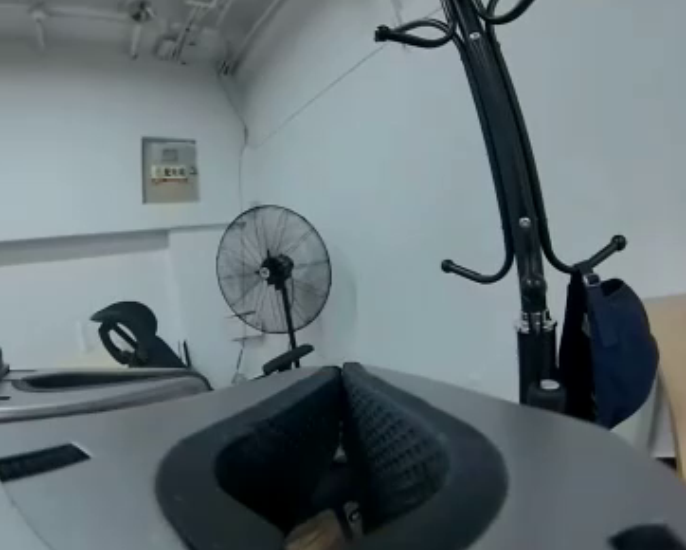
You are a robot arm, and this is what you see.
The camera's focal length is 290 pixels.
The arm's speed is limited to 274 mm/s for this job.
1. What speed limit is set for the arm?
The arm's speed is limited to 274 mm/s.
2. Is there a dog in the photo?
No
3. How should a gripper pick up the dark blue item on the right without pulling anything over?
Lift it gently off its hook
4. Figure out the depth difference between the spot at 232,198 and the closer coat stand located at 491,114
2.3 m
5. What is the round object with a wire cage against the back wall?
A fan
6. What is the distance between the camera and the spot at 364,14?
1.4 m
